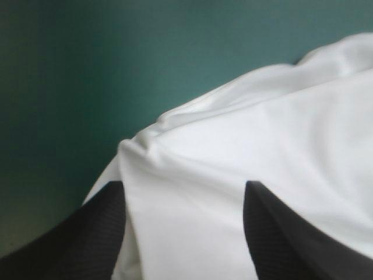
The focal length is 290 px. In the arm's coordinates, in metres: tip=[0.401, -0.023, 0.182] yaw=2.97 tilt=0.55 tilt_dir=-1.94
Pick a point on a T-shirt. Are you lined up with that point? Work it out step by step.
T-shirt: pixel (262, 133)
Where the gripper would land: (172, 191)
Gap right in the picture: about 0.075 m
Gap up in the picture: about 0.043 m
Picture right, in the arm's axes = (cos(yaw), sin(yaw)) = (cos(2.97), sin(2.97)) = (-0.985, 0.171)
Picture up, in the arm's axes = (-sin(yaw), cos(yaw)) = (-0.171, -0.985)
Move = gap right * picture right + gap up * picture up = 0.075 * (-0.985, 0.171) + 0.043 * (-0.171, -0.985) = (-0.081, -0.030) m
New position = tip + move = (0.401, -0.023) + (-0.081, -0.030) = (0.320, -0.053) m
Length of the move = sqrt((-0.081)^2 + (-0.030)^2) = 0.086 m
Lined up (within 0.02 m)? 0.086 >= 0.02, so no
